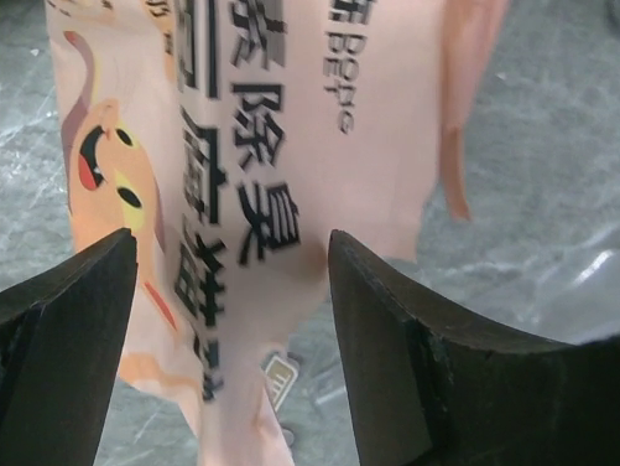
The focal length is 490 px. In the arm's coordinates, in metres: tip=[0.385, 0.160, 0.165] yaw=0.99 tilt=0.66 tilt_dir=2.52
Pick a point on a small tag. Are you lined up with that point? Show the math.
Small tag: pixel (281, 372)
Where the gripper would land, going straight down: (230, 241)
Error right in the image ~ 0.032 m
Error up in the image ~ -0.147 m
Image right, in the arm's axes = (cos(yaw), sin(yaw)) = (cos(0.99), sin(0.99)) = (0.549, 0.836)
Image up, in the arm's axes = (-sin(yaw), cos(yaw)) = (-0.836, 0.549)
Move = error right * image right + error up * image up = 0.032 * (0.549, 0.836) + (-0.147) * (-0.836, 0.549) = (0.140, -0.054) m
New position = tip + move = (0.385, 0.160) + (0.140, -0.054) = (0.525, 0.106) m
Length of the move = sqrt(0.140**2 + (-0.054)**2) = 0.150 m
Lined up (within 0.02 m)? 0.150 >= 0.02, so no
